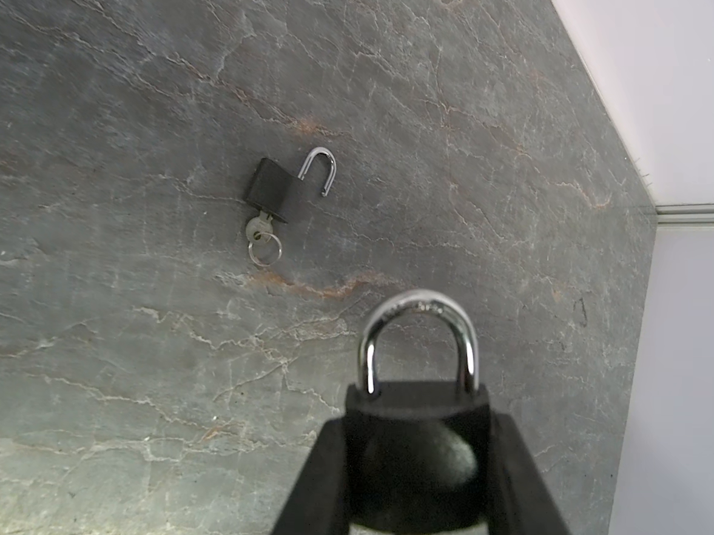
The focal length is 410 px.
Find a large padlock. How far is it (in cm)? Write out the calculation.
Pixel: (415, 424)
Opposite edges: (346, 412), (490, 412)
Size in the image = 490 - 346 = 144 px
Physical size ≈ 3.1 cm
Depth = focal length · physical size / size in the image = 410 · 3.1 / 144 = 8.8 cm
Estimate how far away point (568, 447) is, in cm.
53.0
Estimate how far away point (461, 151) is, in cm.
40.1
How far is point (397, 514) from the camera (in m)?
0.083
